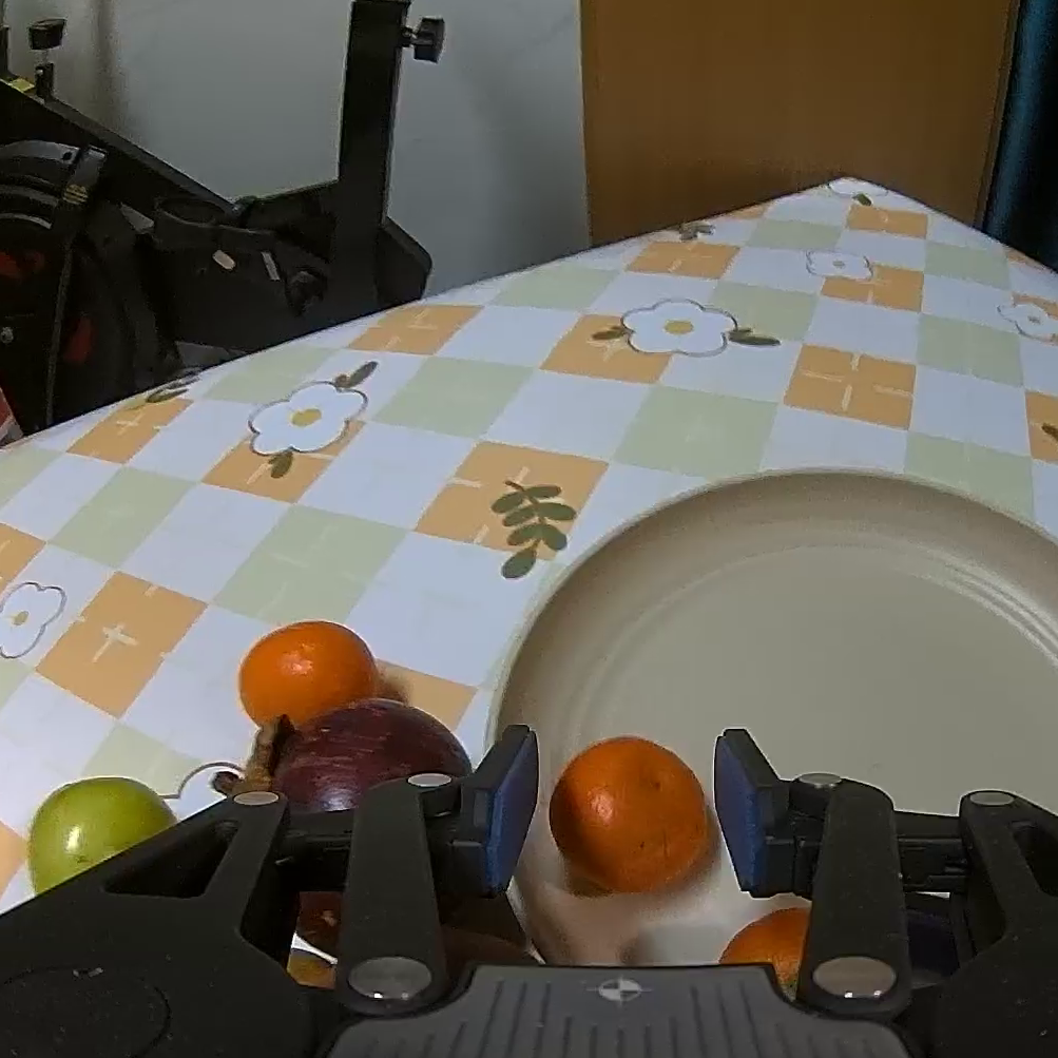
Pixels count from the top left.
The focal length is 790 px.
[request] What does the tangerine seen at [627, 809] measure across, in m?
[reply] Best guess: 0.036 metres.
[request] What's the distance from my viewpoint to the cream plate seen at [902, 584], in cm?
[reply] Its depth is about 24.4 centimetres.
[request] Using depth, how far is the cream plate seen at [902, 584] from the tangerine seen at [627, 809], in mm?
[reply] approx 124 millimetres
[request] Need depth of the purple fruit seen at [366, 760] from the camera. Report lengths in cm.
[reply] 15.4 centimetres.
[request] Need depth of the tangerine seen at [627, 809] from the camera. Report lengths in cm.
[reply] It's about 17.2 centimetres away.
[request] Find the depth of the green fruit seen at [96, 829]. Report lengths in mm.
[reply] It's 153 millimetres away.
